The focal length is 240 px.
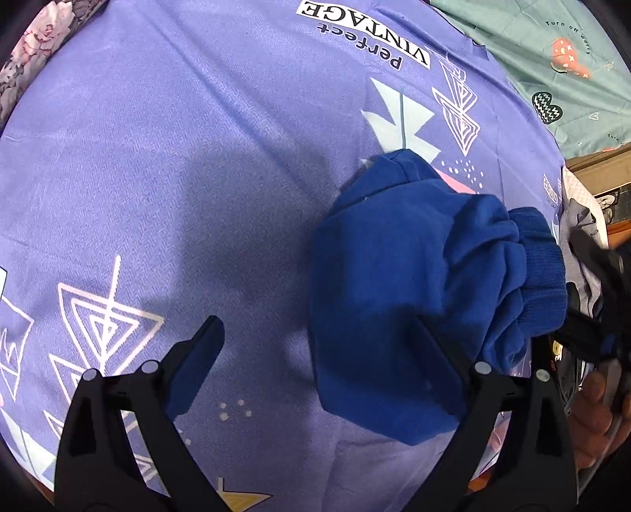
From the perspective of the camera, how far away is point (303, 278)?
6.12 inches

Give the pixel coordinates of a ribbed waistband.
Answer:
(540, 275)

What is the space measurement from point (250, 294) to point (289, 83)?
0.17 metres

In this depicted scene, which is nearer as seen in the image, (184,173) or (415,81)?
(184,173)

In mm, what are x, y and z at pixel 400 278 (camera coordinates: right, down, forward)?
(41, 12, 111)

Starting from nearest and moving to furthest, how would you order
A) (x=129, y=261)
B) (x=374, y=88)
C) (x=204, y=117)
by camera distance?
1. (x=129, y=261)
2. (x=204, y=117)
3. (x=374, y=88)

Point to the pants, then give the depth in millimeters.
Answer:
(402, 284), 111 millimeters

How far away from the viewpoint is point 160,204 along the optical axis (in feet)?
0.41

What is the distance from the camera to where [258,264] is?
0.479 ft

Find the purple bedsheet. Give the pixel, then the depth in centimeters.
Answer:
(177, 157), 13.1 centimeters

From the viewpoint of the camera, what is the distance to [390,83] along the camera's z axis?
0.20 meters

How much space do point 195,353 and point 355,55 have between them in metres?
0.28

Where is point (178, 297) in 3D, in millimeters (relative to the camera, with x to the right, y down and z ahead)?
(-81, 27, 126)

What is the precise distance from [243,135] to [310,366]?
0.539 ft

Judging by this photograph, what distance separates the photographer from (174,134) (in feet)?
0.43

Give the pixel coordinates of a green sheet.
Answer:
[572,59]

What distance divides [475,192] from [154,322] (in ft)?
1.10

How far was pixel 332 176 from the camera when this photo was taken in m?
0.17

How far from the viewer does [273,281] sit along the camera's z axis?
14.9 cm

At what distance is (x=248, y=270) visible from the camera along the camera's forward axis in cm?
14.3

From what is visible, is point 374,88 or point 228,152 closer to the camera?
point 228,152
